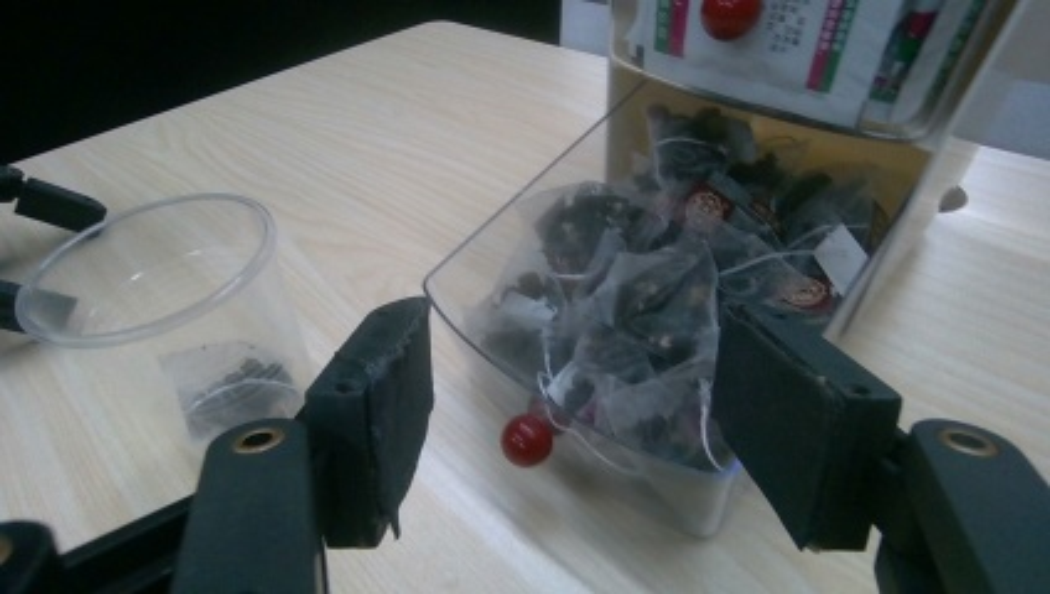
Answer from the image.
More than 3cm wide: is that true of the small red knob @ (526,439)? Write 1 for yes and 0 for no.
0
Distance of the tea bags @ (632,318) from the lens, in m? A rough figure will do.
0.18m
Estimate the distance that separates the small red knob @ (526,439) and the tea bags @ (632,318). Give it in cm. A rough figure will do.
5cm
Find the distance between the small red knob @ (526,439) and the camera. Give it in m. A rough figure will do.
0.17m
